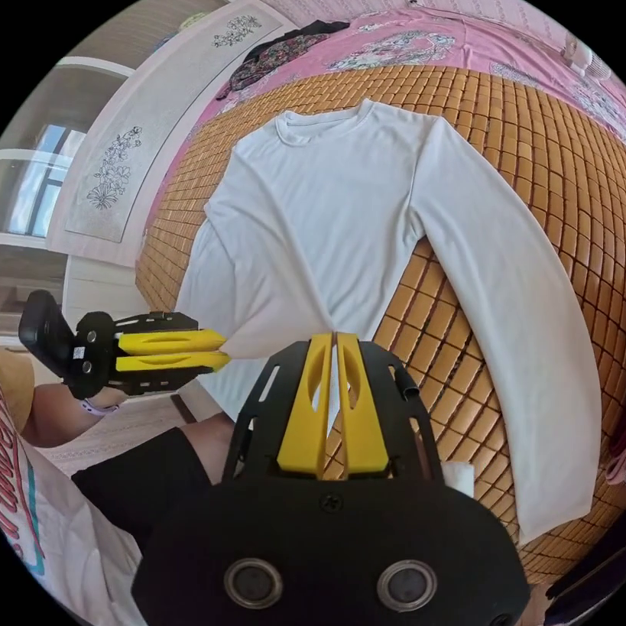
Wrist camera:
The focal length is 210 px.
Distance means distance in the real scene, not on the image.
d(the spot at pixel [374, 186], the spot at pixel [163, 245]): 0.692 m.
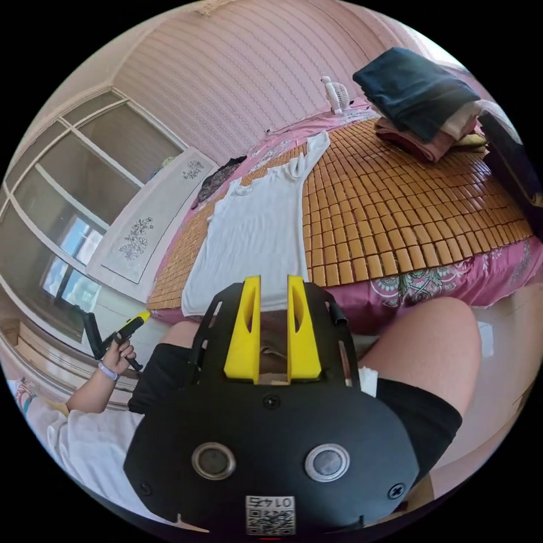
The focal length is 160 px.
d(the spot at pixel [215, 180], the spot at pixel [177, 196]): 0.451 m.
